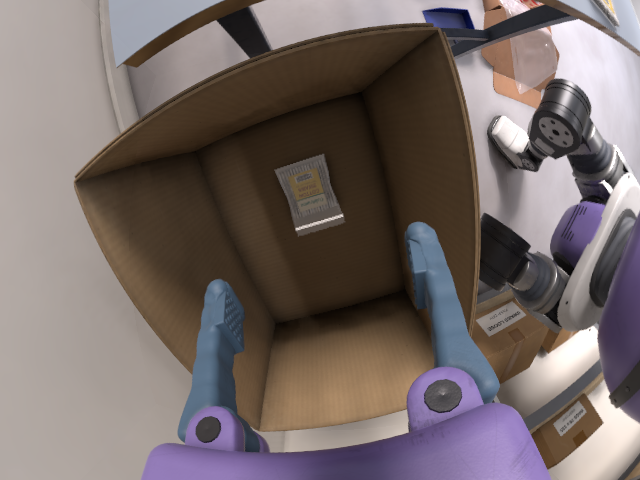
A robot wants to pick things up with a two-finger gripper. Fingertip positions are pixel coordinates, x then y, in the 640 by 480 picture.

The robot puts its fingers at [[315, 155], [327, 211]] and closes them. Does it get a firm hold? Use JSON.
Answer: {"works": true}

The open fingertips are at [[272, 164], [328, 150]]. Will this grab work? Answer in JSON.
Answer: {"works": false, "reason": "slips"}

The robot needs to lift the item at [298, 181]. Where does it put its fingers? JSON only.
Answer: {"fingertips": [[280, 196], [335, 178]]}

